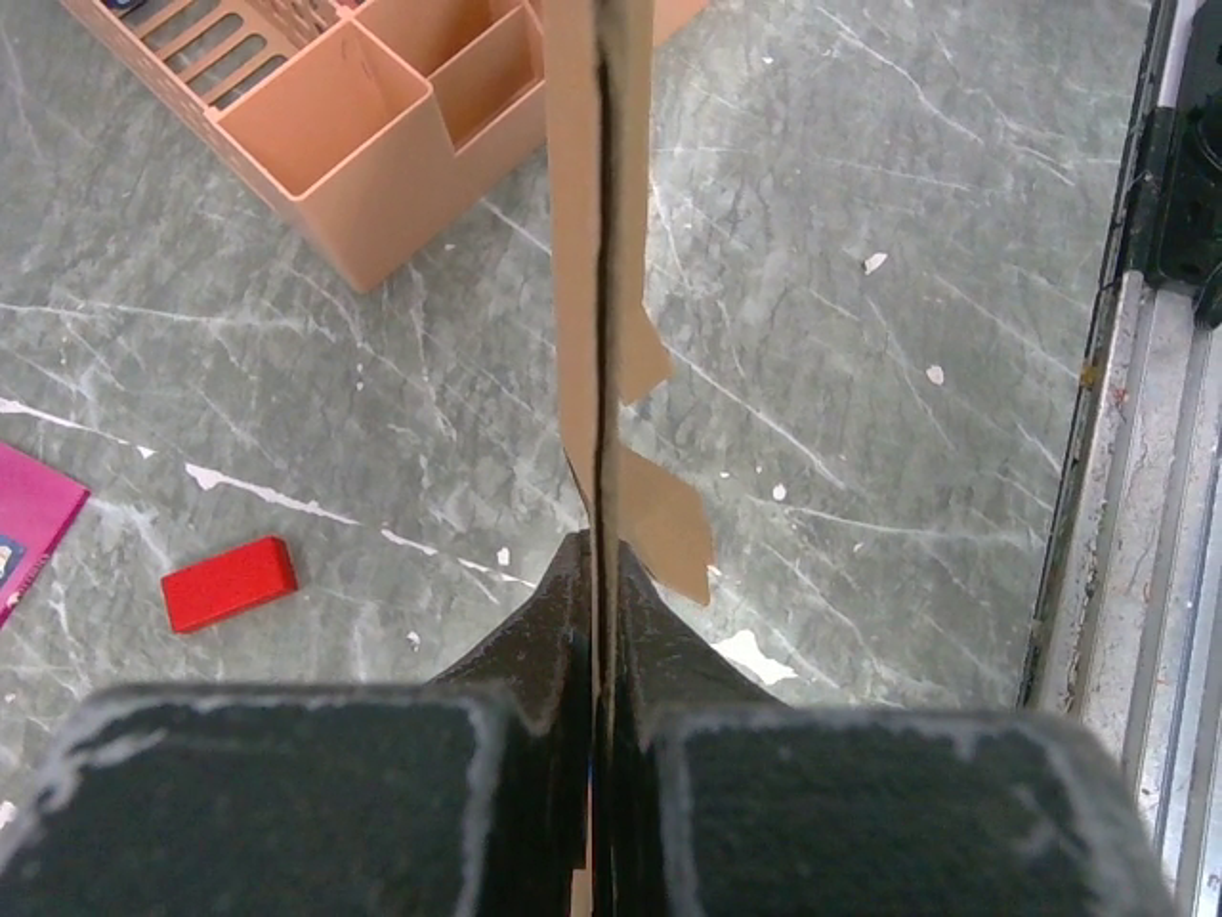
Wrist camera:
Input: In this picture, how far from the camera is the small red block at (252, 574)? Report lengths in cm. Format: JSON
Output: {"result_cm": 36.0}
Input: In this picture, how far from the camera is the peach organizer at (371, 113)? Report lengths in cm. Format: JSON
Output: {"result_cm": 39.4}
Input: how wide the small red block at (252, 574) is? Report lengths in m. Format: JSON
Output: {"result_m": 0.030}
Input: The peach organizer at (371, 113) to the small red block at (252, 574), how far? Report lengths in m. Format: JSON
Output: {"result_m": 0.246}
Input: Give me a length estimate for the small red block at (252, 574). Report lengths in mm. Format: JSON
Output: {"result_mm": 61}
